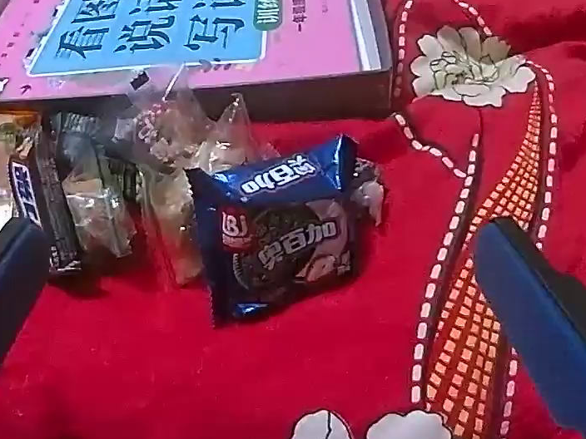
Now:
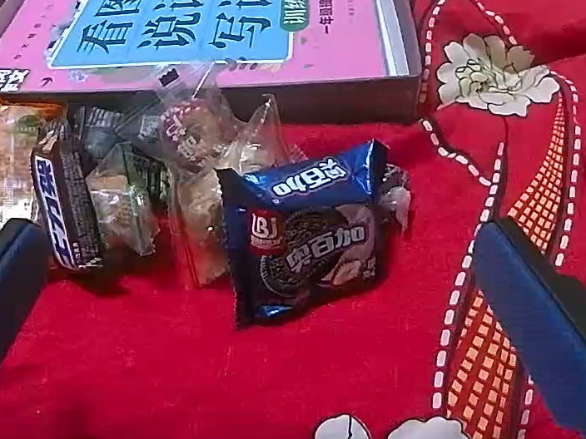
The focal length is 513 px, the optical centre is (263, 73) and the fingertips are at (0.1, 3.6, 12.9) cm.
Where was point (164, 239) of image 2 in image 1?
[140, 240]
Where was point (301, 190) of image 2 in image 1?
[270, 187]
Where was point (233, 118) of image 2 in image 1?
[205, 118]
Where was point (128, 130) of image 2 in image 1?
[103, 134]
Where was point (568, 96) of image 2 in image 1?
[544, 84]
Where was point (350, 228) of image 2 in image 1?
[321, 223]
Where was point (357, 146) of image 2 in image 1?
[326, 142]
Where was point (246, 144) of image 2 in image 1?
[216, 143]
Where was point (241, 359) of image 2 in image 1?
[218, 357]
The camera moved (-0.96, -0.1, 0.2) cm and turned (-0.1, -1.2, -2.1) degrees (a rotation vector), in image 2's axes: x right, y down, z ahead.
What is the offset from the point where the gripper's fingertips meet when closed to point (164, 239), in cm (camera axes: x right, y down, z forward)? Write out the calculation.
Match in image 1: (140, 240)
Lens distortion: too large to triangulate
Depth by eye ≈ 23.4 cm
Right of the camera ≈ -4.7 cm
Down from the camera ≈ 7.9 cm
From the fingertips = (right, down, depth) - fingertips = (-4.7, 7.9, 23.4) - (0.1, 3.6, 12.9) = (-4.8, 4.3, 10.5) cm
Would the fingertips close on that exact spot? no
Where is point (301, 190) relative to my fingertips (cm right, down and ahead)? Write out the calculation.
Match in image 1: (270, 187)
Lens distortion: too large to triangulate
Depth by eye ≈ 19.0 cm
Right of the camera = (x - centre x) * depth / focal length = (301 - 263) * 19.0 / 513 = 1.4 cm
Down from the camera = (y - centre y) * depth / focal length = (190 - 73) * 19.0 / 513 = 4.3 cm
From the fingertips = (right, down, depth) - fingertips = (1.4, 4.3, 19.0) - (0.1, 3.6, 12.9) = (1.3, 0.7, 6.1) cm
Would the fingertips close on that exact spot? no
